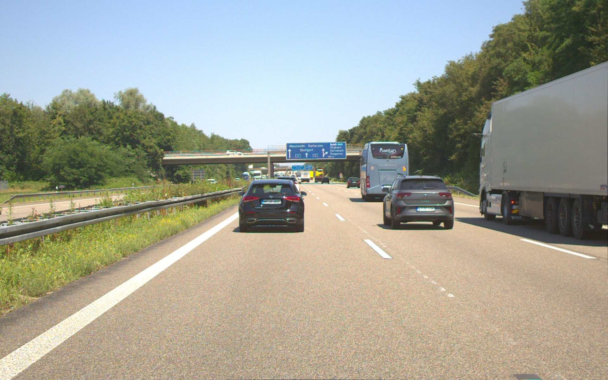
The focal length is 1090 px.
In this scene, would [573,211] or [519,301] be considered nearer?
[519,301]

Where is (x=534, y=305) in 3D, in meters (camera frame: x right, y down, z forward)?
(2.78, 1.42, 12.99)

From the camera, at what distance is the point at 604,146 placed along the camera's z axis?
79.1ft

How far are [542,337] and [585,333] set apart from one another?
60cm

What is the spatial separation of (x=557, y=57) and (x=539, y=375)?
217 feet

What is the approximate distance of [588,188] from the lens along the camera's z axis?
2546 centimetres

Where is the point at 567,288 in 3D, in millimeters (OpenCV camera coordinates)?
(3618, 1393, 14792)

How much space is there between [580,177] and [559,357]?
17.5 m

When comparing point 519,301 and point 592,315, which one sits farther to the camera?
point 519,301

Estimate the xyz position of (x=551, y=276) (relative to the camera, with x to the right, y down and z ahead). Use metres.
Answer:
(3.83, 1.37, 16.67)

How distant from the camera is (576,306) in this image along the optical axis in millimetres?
12764

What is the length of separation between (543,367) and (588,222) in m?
17.9

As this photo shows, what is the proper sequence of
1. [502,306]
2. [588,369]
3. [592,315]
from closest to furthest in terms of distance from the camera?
[588,369] < [592,315] < [502,306]

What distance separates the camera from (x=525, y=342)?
395 inches

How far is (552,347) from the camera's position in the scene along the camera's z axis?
32.1 feet

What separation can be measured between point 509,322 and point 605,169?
45.0ft

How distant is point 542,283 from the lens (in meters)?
15.5

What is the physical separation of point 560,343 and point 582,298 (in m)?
3.91

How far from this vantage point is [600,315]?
39.3 ft

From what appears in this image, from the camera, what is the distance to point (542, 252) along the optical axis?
21825 millimetres

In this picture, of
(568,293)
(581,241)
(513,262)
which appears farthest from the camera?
(581,241)

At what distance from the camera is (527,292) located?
1434 centimetres

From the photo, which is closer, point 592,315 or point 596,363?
point 596,363
